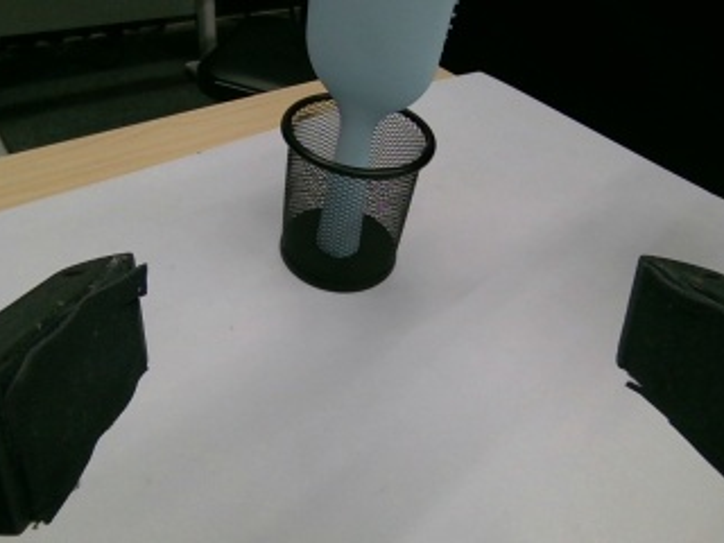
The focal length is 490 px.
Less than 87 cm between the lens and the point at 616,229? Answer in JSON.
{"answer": true}

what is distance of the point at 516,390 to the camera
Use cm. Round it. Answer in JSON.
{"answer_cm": 30}

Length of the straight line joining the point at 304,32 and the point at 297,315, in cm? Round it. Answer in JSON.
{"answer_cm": 107}

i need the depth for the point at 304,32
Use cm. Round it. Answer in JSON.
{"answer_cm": 118}

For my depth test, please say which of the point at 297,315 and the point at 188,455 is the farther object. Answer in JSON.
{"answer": "point at 297,315"}

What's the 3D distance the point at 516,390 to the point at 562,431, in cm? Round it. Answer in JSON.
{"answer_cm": 3}

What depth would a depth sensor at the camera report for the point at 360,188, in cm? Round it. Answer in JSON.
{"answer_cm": 27}

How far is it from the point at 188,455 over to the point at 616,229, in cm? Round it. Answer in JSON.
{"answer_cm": 38}

